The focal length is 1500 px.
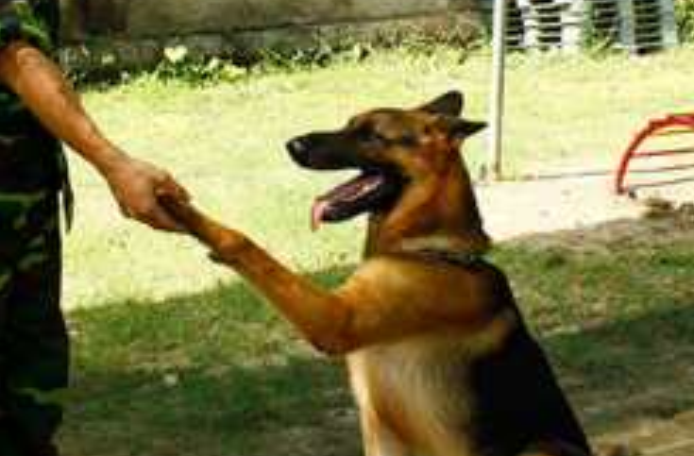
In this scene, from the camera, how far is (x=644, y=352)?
5724 mm

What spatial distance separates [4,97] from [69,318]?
290 cm

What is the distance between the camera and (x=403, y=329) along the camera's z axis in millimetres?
3414

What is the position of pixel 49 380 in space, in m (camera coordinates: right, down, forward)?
(-0.73, 0.38, 3.69)

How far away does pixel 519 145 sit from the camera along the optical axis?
390 inches

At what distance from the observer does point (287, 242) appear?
738 cm

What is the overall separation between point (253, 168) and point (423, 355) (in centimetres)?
579

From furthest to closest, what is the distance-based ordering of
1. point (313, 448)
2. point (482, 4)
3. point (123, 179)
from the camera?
1. point (482, 4)
2. point (313, 448)
3. point (123, 179)

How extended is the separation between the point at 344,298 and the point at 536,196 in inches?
205

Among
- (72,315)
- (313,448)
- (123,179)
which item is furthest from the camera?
(72,315)

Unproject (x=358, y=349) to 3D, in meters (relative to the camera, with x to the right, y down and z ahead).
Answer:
(0.02, 0.27, 3.35)

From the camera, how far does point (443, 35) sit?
14.1 m

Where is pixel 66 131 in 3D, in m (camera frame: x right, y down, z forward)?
(-0.58, -0.20, 3.07)

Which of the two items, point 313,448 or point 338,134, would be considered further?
point 313,448

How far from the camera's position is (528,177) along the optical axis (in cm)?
892

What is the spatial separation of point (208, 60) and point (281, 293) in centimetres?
974

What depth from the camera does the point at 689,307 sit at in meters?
6.27

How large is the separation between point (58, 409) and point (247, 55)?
369 inches

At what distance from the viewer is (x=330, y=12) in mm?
13431

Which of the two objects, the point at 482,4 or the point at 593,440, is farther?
the point at 482,4

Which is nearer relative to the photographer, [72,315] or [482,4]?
[72,315]

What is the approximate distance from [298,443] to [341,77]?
8.10 meters

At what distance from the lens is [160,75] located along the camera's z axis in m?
12.2
